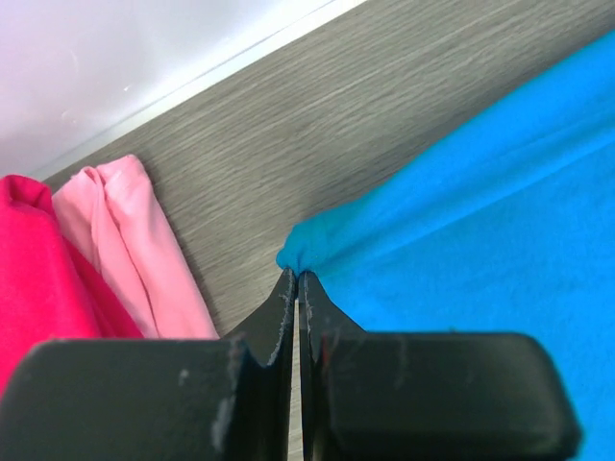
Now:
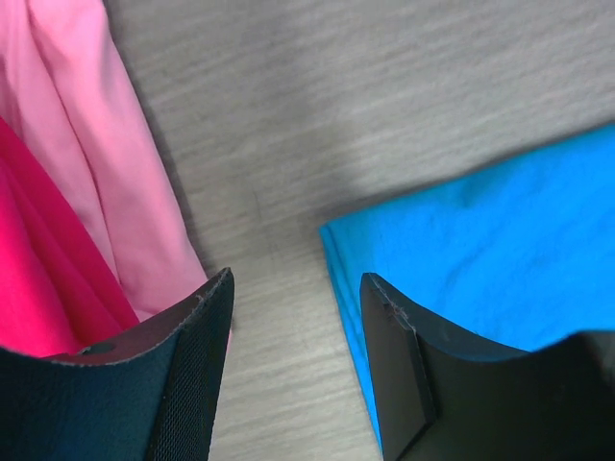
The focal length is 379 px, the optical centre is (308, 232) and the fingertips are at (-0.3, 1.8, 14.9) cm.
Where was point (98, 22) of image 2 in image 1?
[146, 190]
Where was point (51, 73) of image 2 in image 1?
[119, 228]
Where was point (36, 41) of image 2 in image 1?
[109, 210]
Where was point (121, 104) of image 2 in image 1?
[162, 240]
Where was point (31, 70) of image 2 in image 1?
[106, 229]
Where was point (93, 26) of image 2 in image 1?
[143, 193]
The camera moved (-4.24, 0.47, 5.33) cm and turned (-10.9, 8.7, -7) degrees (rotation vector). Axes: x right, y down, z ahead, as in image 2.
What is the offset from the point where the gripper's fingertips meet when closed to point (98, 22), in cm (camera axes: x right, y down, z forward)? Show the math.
Same point in image 1: (146, 190)
Lens distortion: small
Corrected for the turn = (146, 190) rotated by (10.9, -8.7, 7) degrees = (75, 81)
Parallax in y = 81 - 22 = 59 px
Pixels from centre = 81 - 232 = -151 px
Depth = (focal length · move down - pixels from centre · move ahead) / parallax = (379 · 0.47 - (-151) · 5.33) / 59 = (178.13 - (-804.83)) / 59 = 982.96 / 59 = 16.7 cm
Right of the camera ≈ -9.4 cm
Down from the camera ≈ -9.4 cm
Offset = (right, down, depth) - fingertips = (-9.4, -9.4, 16.7) - (-0.3, 1.8, 14.9) = (-9.1, -11.2, 1.8) cm
Between the fingers? no
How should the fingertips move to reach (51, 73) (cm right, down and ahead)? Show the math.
Same point in image 1: (119, 228)
Lens distortion: small
Corrected for the turn = (119, 228) rotated by (10.9, -8.7, 7) degrees = (41, 121)
Parallax in y = 121 - 73 = 48 px
Pixels from centre = 121 - 232 = -111 px
Depth = (focal length · move down - pixels from centre · move ahead) / parallax = (379 · 0.47 - (-111) · 5.33) / 48 = (178.13 - (-591.63)) / 48 = 769.76 / 48 = 16.0 cm
Right of the camera ≈ -11.0 cm
Down from the camera ≈ -6.8 cm
Offset = (right, down, depth) - fingertips = (-11.0, -6.8, 16.0) - (-0.3, 1.8, 14.9) = (-10.7, -8.6, 1.1) cm
Between the fingers? no
